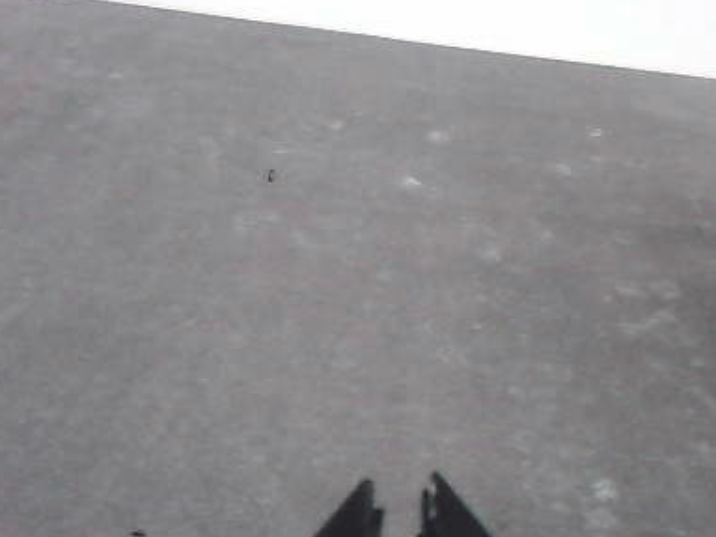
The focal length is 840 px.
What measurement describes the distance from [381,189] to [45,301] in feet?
0.63

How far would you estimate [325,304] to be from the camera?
1.196ft

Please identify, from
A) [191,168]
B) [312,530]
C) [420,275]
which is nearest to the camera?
[312,530]

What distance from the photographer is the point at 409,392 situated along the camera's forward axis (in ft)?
1.05

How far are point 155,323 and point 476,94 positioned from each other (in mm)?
356

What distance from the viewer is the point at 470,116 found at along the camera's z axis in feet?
1.90

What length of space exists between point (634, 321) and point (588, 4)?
1.292ft

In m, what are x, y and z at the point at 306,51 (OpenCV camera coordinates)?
(-0.039, -0.166, 0.658)

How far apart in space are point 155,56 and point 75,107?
0.362ft

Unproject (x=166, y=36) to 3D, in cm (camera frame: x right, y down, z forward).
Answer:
(-14.3, -17.4, 65.3)

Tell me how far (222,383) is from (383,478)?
73 millimetres

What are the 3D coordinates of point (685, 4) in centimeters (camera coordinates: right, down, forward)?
(26.3, -21.2, 68.0)

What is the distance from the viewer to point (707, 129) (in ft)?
1.99

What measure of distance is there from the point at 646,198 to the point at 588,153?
6.3 centimetres

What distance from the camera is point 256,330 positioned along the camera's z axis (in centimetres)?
34.3

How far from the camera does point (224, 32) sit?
678 mm

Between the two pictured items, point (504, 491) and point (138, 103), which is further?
point (138, 103)

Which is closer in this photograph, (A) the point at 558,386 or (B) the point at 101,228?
(A) the point at 558,386

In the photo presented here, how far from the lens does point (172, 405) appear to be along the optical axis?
0.30 meters

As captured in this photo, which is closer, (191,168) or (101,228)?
(101,228)

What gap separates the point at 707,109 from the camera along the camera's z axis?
0.64 meters

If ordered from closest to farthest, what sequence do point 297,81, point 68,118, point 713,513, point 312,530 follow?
point 312,530
point 713,513
point 68,118
point 297,81

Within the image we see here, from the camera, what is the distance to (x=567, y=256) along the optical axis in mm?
424
